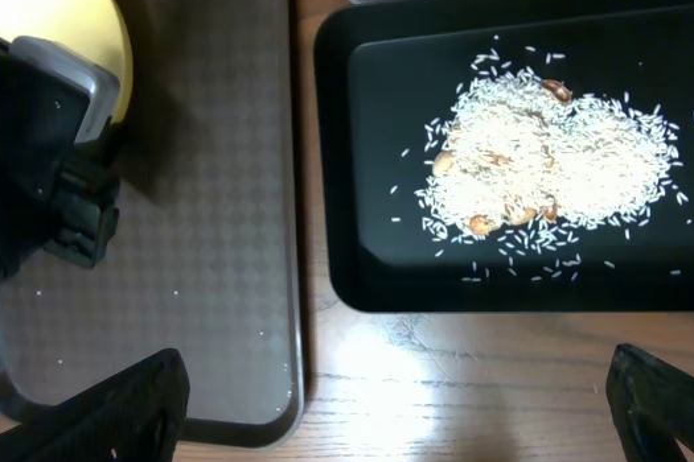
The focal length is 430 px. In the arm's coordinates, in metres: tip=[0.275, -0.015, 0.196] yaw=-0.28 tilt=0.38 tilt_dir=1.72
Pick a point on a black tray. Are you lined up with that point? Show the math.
Black tray: at (670, 46)
Spot straight below the gripper: (440, 254)
Offset right in the picture ≈ 0.137 m
Offset up in the picture ≈ 0.130 m
Picture right, in the arm's axes = (cos(yaw), sin(yaw)) = (cos(-0.28), sin(-0.28)) = (0.961, -0.276)
Picture up, in the arm's axes = (-sin(yaw), cos(yaw)) = (0.276, 0.961)
Move = offset right · picture right + offset up · picture up = 0.137 · (0.961, -0.276) + 0.130 · (0.276, 0.961) = (0.168, 0.087) m
New position = tip + move = (0.275, -0.015) + (0.168, 0.087) = (0.443, 0.072) m
Distance to move = √(0.168² + 0.087²) = 0.189 m
Lined up (within 0.02 m)? 0.189 ≥ 0.02, so no
